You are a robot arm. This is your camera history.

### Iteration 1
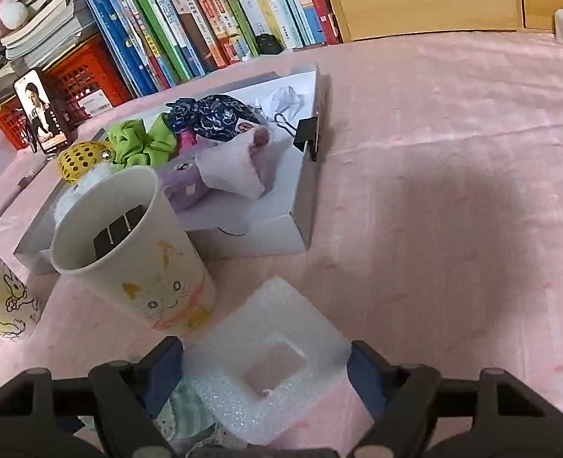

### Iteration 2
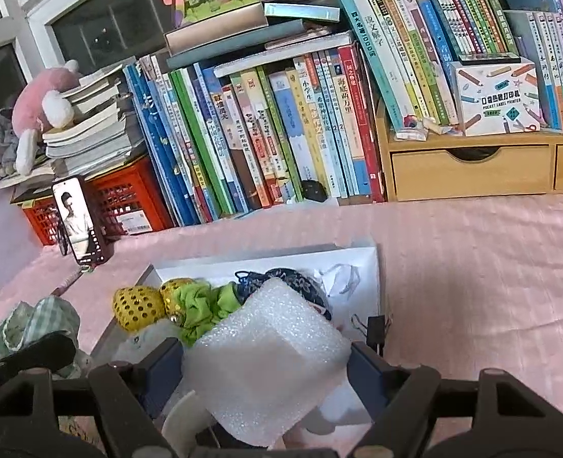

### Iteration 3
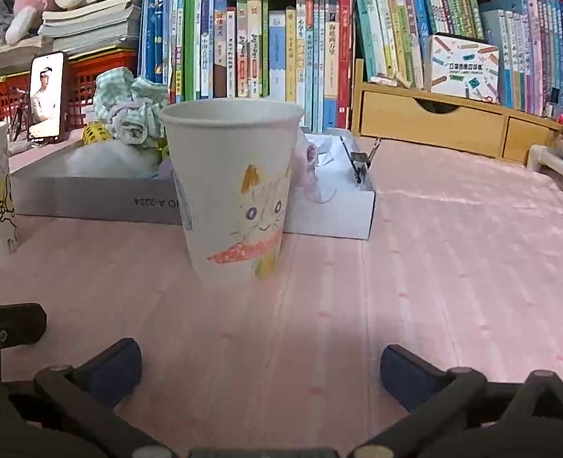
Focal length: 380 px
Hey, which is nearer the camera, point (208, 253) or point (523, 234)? point (208, 253)
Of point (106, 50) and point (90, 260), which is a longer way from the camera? point (106, 50)
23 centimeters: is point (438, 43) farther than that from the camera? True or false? true
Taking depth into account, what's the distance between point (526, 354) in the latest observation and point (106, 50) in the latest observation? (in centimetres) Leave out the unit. 64.8
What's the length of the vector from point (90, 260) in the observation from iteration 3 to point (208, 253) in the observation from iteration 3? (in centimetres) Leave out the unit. 8.2
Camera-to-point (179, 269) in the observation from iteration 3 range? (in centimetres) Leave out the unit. 20.9
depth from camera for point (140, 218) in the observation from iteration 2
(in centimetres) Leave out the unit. 62.9
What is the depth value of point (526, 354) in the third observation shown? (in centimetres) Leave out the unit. 15.2
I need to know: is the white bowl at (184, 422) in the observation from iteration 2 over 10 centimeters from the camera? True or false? true
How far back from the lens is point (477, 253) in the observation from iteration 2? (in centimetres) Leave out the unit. 38.7
